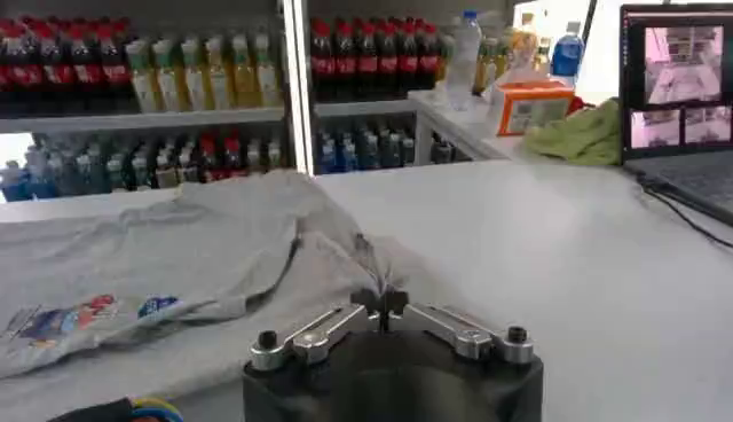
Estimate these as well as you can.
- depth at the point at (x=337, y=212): 43 cm
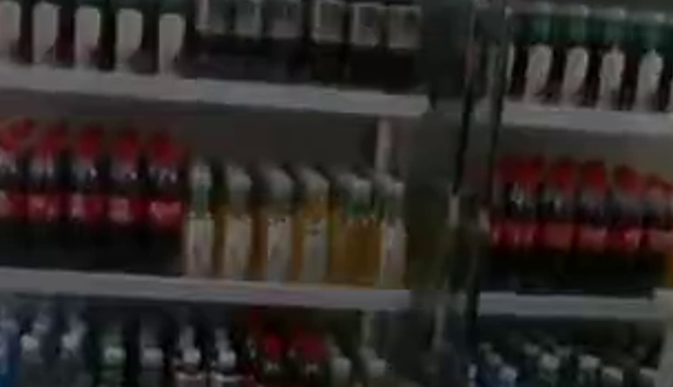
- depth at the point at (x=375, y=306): 139 cm
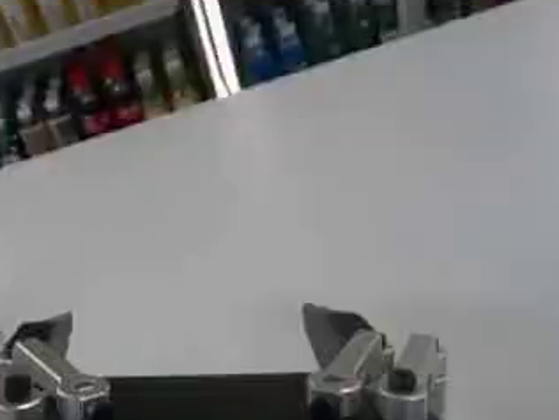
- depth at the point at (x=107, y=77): 125 cm
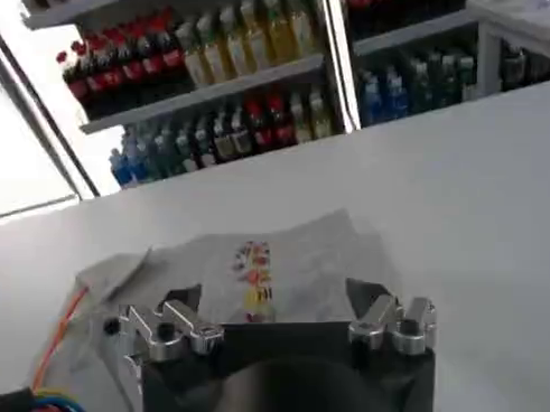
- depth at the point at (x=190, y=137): 138 cm
